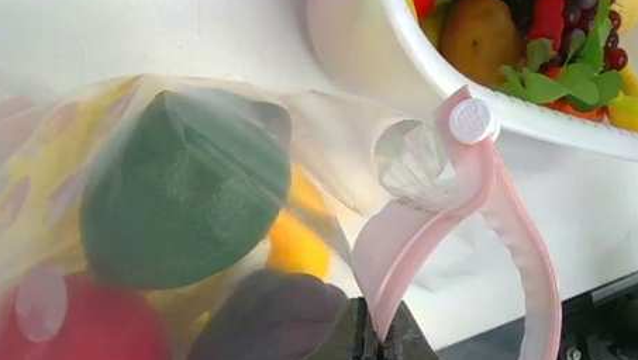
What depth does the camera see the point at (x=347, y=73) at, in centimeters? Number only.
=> 41.7
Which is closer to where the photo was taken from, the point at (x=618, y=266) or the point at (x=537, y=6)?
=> point at (x=537, y=6)
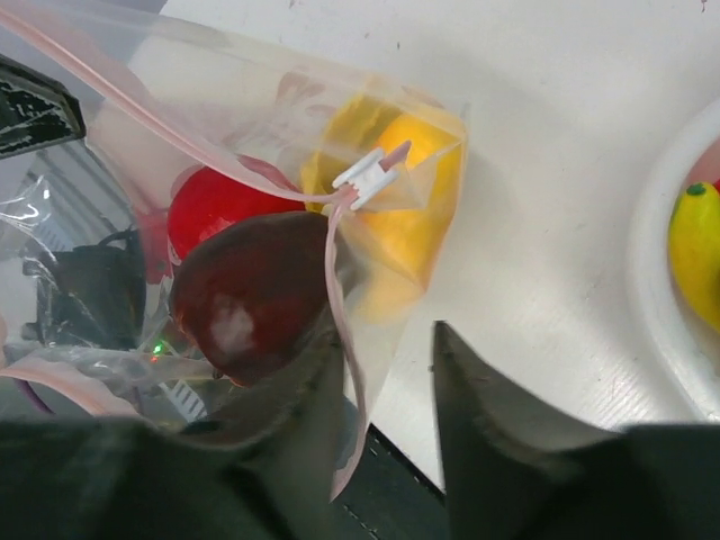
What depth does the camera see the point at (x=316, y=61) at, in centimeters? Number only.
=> 47.6
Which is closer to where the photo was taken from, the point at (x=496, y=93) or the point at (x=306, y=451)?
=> point at (x=306, y=451)
